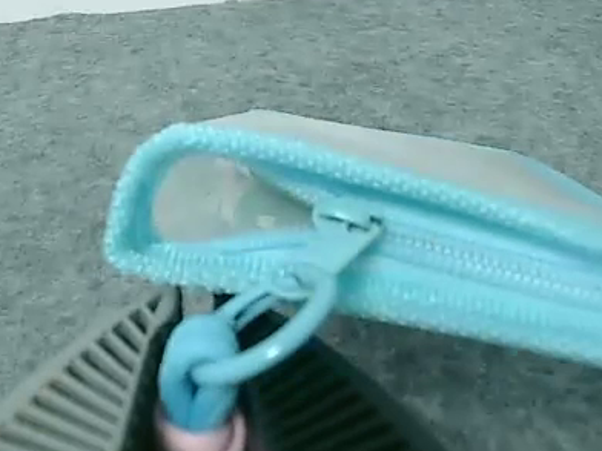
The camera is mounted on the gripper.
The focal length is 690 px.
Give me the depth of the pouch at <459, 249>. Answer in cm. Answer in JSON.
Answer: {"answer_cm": 11.8}
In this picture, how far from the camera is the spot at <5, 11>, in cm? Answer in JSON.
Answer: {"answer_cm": 42.6}
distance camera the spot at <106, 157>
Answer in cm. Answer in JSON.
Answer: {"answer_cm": 32.6}
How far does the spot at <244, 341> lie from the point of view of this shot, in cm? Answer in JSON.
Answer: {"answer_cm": 10.7}
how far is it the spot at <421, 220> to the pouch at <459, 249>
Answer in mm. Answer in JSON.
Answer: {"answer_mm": 8}
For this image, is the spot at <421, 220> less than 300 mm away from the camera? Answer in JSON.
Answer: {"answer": true}
